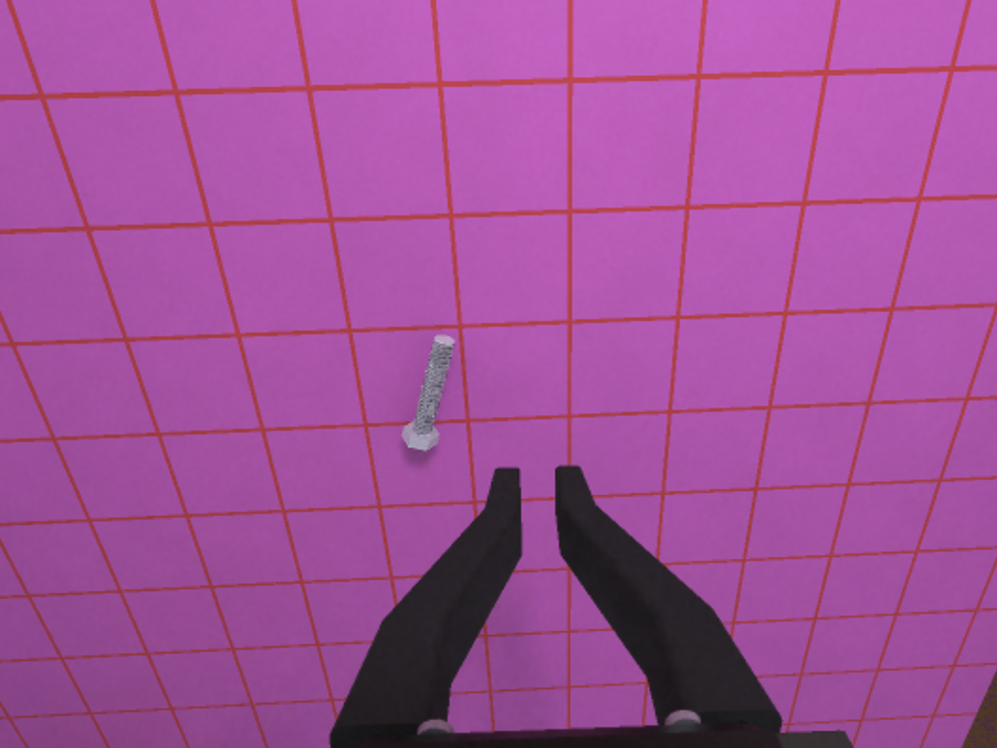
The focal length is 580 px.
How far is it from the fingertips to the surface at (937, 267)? The fingertips are 17.4 cm from the surface at (937, 267).
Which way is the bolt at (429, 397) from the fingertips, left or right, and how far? It's 3.8 cm to the left.
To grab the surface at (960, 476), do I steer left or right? Right, as far as I can tell.
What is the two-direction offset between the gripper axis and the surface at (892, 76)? Adjust 11.6 cm to the right and 10.8 cm up.
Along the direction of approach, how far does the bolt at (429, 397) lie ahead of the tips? 6.5 cm along the approach axis.
